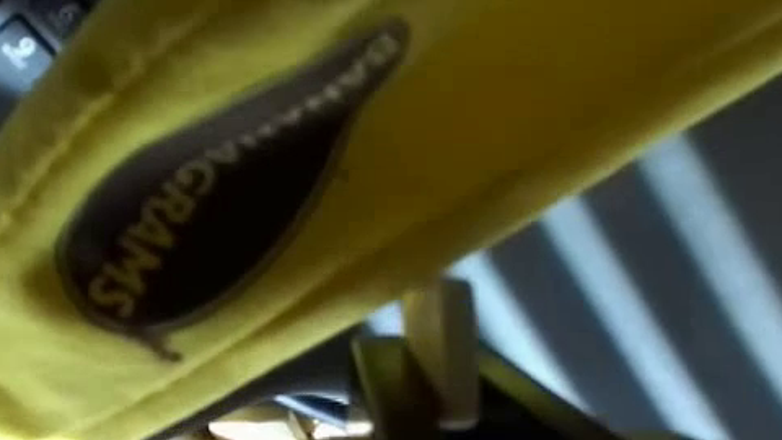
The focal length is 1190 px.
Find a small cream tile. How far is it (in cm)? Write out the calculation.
Position in the image: (445, 341)
Opposite edges: (433, 280), (454, 428)
Size in the image = √((454 − 433)² + (428 − 280)²) = 149 px
Actual size ≈ 2.0 cm
Distance = focal length × actual size ÷ size in the image = 1190 × 2.0 ÷ 149 = 16.0 cm
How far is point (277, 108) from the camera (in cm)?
14.6
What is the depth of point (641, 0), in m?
0.150
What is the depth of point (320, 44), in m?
0.142
